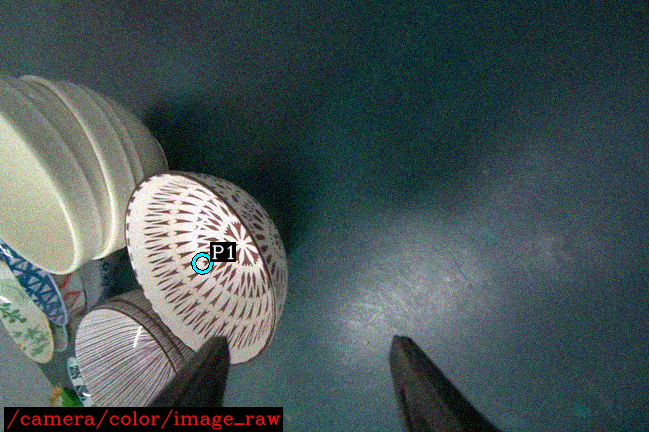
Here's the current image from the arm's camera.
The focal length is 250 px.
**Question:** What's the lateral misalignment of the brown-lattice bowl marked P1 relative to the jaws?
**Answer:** 7.4 centimetres left

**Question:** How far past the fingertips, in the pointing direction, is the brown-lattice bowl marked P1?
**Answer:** 8.6 centimetres

